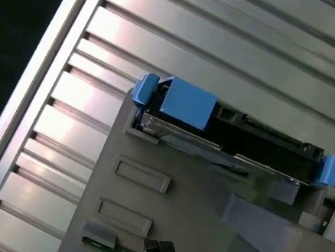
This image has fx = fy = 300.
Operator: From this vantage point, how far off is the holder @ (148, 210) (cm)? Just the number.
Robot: 30.5
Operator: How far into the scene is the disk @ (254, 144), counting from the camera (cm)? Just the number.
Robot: 17.1
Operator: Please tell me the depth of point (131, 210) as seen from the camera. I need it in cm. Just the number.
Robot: 30.2
